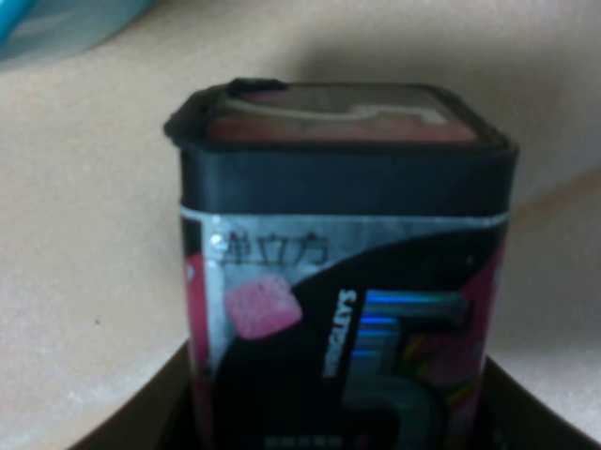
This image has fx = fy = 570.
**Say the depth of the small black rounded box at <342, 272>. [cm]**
In this image, the depth of the small black rounded box at <342, 272> is roughly 7.0 centimeters.

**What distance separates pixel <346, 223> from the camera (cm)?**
The distance from the camera to pixel <346, 223> is 6.8 centimeters.

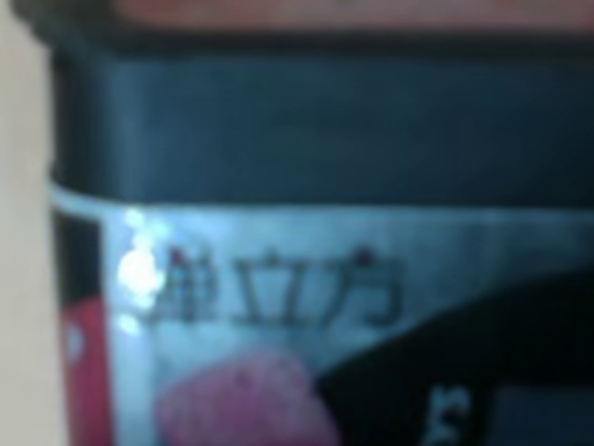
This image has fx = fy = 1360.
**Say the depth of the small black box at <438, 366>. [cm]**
In this image, the depth of the small black box at <438, 366> is roughly 7.1 centimeters.

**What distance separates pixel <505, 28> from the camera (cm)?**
The distance from the camera to pixel <505, 28> is 6.8 centimeters.

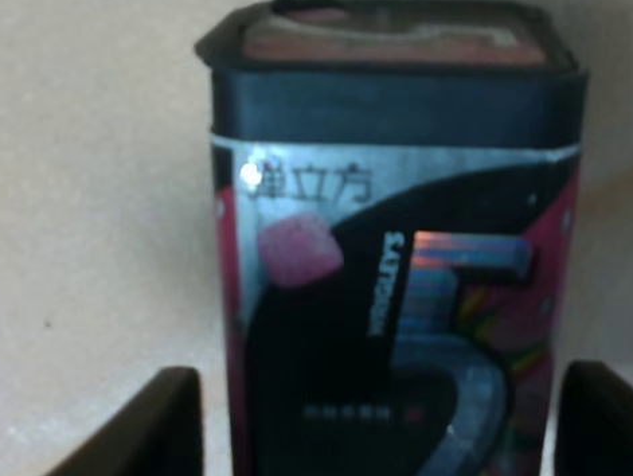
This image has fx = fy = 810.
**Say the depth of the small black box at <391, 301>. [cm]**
In this image, the depth of the small black box at <391, 301> is roughly 9.8 centimeters.

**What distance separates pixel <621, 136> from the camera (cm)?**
The distance from the camera to pixel <621, 136> is 13.1 centimeters.

